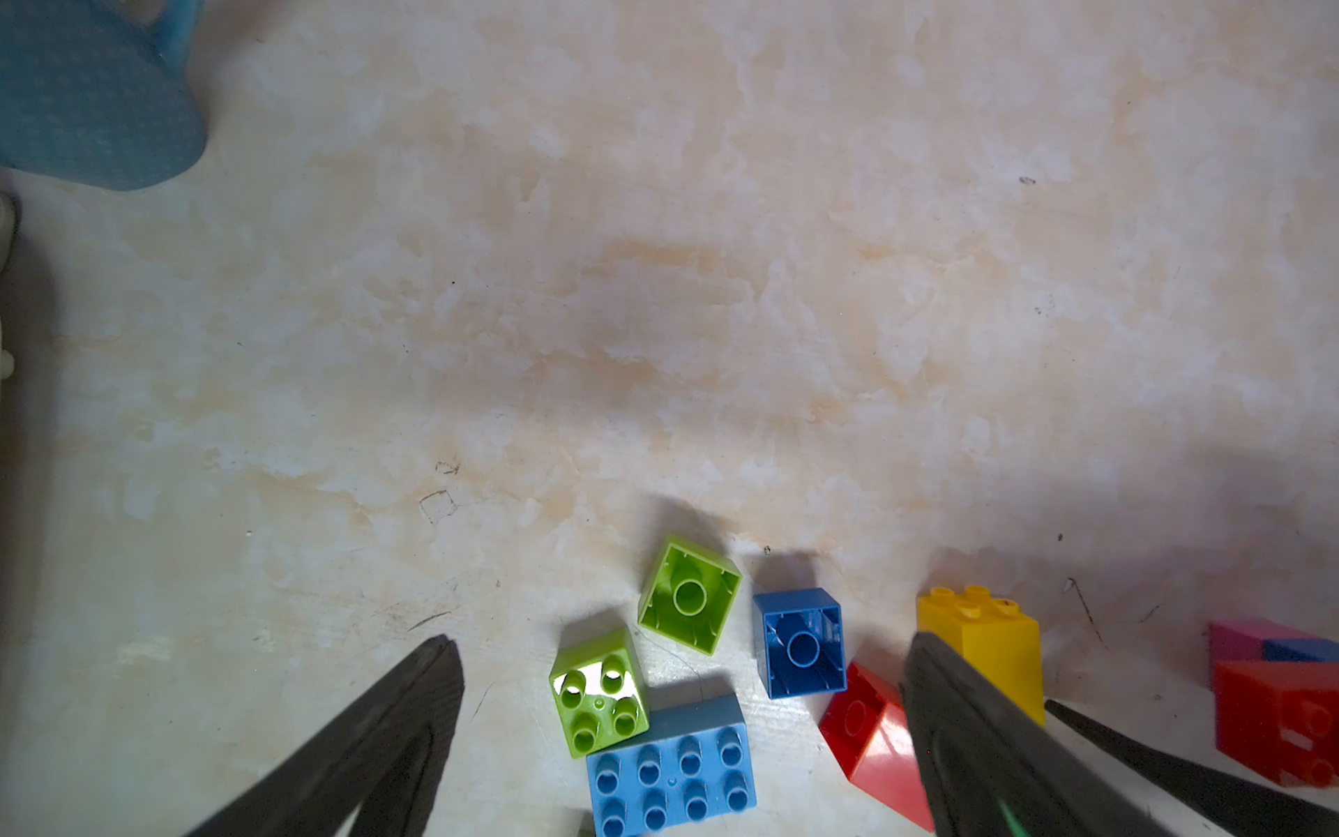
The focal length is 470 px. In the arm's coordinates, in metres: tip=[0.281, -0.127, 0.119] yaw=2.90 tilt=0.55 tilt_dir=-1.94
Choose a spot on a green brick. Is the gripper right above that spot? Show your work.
Green brick: pixel (685, 602)
Where the gripper would land: (656, 554)
Error right in the image ≈ 0.011 m
Error up in the image ≈ -0.017 m
Image right, in the arm's axes = (cos(yaw), sin(yaw)) = (cos(2.90), sin(2.90)) = (-0.971, 0.239)
Image up, in the arm's axes = (-sin(yaw), cos(yaw)) = (-0.239, -0.971)
Move = error right × image right + error up × image up = 0.011 × (-0.971, 0.239) + (-0.017) × (-0.239, -0.971) = (-0.007, 0.019) m
New position = tip + move = (0.281, -0.127) + (-0.007, 0.019) = (0.274, -0.108) m
Distance to move = √((-0.007)² + 0.019²) = 0.02025 m
Lined up (within 0.02 m)? 0.02025 ≥ 0.02, so no
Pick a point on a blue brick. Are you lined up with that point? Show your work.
Blue brick: pixel (676, 777)
Where the gripper would land: (656, 554)
Error right in the image ≈ 0.007 m
Error up in the image ≈ -0.080 m
Image right, in the arm's axes = (cos(yaw), sin(yaw)) = (cos(2.90), sin(2.90)) = (-0.971, 0.239)
Image up, in the arm's axes = (-sin(yaw), cos(yaw)) = (-0.239, -0.971)
Move = error right × image right + error up × image up = 0.007 × (-0.971, 0.239) + (-0.080) × (-0.239, -0.971) = (0.012, 0.079) m
New position = tip + move = (0.281, -0.127) + (0.012, 0.079) = (0.293, -0.048) m
Distance to move = √(0.012² + 0.079²) = 0.080 m
Lined up (within 0.02 m)? 0.080 ≥ 0.02, so no
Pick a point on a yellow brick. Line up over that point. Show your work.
Yellow brick: pixel (983, 626)
Where the gripper would land: (656, 554)
Error right in the image ≈ 0.126 m
Error up in the image ≈ -0.025 m
Image right, in the arm's axes = (cos(yaw), sin(yaw)) = (cos(2.90), sin(2.90)) = (-0.971, 0.239)
Image up, in the arm's axes = (-sin(yaw), cos(yaw)) = (-0.239, -0.971)
Move = error right × image right + error up × image up = 0.126 × (-0.971, 0.239) + (-0.025) × (-0.239, -0.971) = (-0.116, 0.054) m
New position = tip + move = (0.281, -0.127) + (-0.116, 0.054) = (0.165, -0.073) m
Distance to move = √((-0.116)² + 0.054²) = 0.128 m
Lined up already (within 0.02 m)? 0.128 ≥ 0.02, so no
